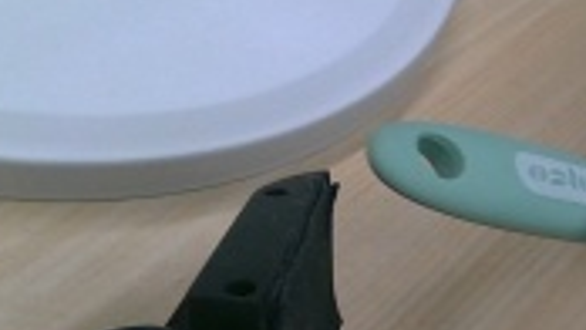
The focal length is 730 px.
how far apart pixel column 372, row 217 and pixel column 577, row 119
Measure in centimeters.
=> Roughly 7.4 cm.
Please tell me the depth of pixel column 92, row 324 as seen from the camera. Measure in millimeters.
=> Roughly 138 mm.
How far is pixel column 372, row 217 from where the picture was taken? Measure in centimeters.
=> Roughly 16.3 cm.
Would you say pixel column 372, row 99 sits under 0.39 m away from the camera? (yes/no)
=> Yes.
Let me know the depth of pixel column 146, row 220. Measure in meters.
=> Roughly 0.153 m.
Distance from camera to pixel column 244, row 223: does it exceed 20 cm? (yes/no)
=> No.
